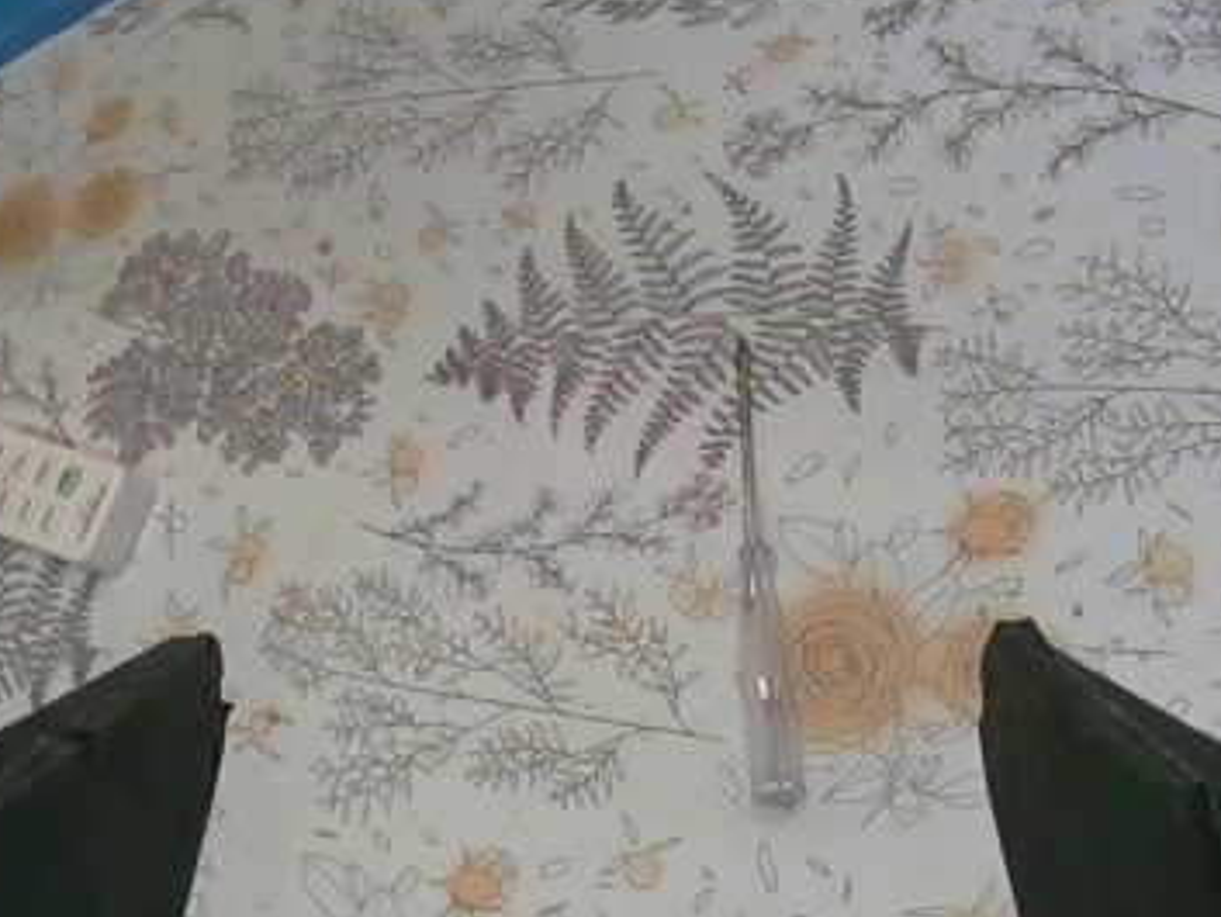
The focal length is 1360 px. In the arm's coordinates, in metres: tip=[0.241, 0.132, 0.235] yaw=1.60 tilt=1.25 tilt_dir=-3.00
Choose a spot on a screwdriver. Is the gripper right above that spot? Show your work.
Screwdriver: pixel (776, 780)
Where the gripper would land: (907, 856)
Error right in the image ~ -0.032 m
Error up in the image ~ 0.021 m
Image right, in the arm's axes = (cos(yaw), sin(yaw)) = (cos(1.60), sin(1.60)) = (-0.029, 1.000)
Image up, in the arm's axes = (-sin(yaw), cos(yaw)) = (-1.000, -0.029)
Move = error right * image right + error up * image up = -0.032 * (-0.029, 1.000) + 0.021 * (-1.000, -0.029) = (-0.020, -0.033) m
New position = tip + move = (0.241, 0.132) + (-0.020, -0.033) = (0.221, 0.099) m
Length of the move = sqrt((-0.020)**2 + (-0.033)**2) = 0.039 m
Lined up (within 0.02 m)? 0.039 >= 0.02, so no
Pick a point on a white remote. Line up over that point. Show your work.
White remote: pixel (70, 503)
Where the gripper would land: (907, 856)
Error right in the image ~ -0.262 m
Error up in the image ~ 0.120 m
Image right, in the arm's axes = (cos(yaw), sin(yaw)) = (cos(1.60), sin(1.60)) = (-0.029, 1.000)
Image up, in the arm's axes = (-sin(yaw), cos(yaw)) = (-1.000, -0.029)
Move = error right * image right + error up * image up = -0.262 * (-0.029, 1.000) + 0.120 * (-1.000, -0.029) = (-0.112, -0.265) m
New position = tip + move = (0.241, 0.132) + (-0.112, -0.265) = (0.129, -0.133) m
Length of the move = sqrt((-0.112)**2 + (-0.265)**2) = 0.288 m
Lined up to begin with (within 0.02 m)? 0.288 >= 0.02, so no
